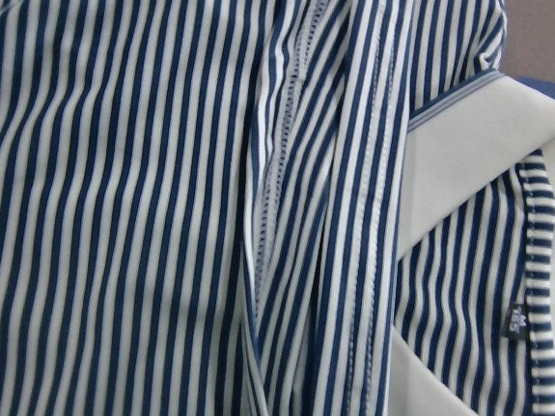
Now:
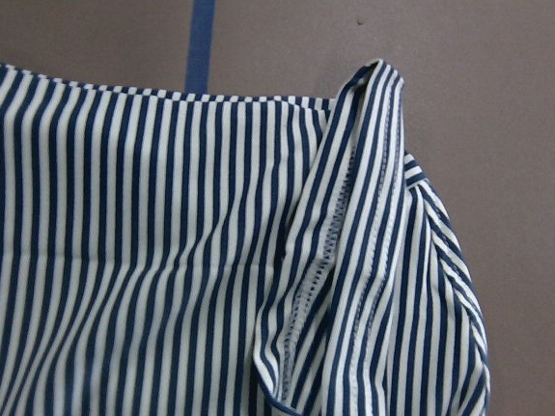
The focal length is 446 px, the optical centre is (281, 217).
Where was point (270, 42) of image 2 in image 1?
out of view
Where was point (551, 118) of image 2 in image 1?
out of view
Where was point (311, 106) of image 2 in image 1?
out of view
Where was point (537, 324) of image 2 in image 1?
[546, 6]
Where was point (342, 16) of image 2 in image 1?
out of view
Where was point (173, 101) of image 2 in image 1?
out of view
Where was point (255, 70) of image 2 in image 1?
out of view
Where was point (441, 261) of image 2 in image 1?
out of view
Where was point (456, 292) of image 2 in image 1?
out of view
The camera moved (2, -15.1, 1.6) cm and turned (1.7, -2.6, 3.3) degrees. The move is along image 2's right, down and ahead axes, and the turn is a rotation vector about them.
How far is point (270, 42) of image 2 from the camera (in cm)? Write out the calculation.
Match in image 1: out of view, so can't triangulate
Depth ≈ 20.5 cm
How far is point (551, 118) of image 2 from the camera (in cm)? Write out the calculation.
Match in image 1: out of view, so can't triangulate
Depth ≈ 21.8 cm
